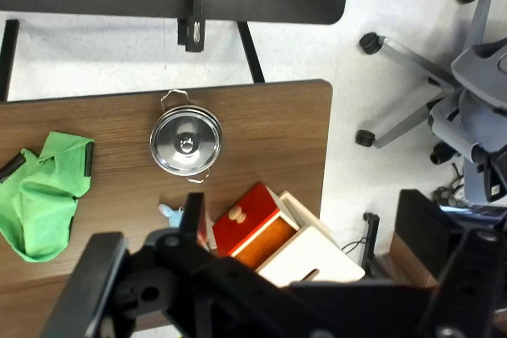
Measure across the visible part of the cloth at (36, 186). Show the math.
True size ≈ 17.3 cm
Endpoints: (13, 249), (58, 131)
Apparent size = sqrt((58 - 13)^2 + (249 - 131)^2) = 126 px
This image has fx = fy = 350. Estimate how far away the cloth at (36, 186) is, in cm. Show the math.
Depth = focal length * true size / apparent size = 350 * 17.3 / 126 = 48.1 cm
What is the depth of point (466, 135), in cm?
88.4
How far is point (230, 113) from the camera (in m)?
0.499
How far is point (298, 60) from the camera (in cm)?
119.0
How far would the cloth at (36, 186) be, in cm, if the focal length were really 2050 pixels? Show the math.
Depth = focal length * true size / apparent size = 2050 * 17.3 / 126 = 281.5 cm
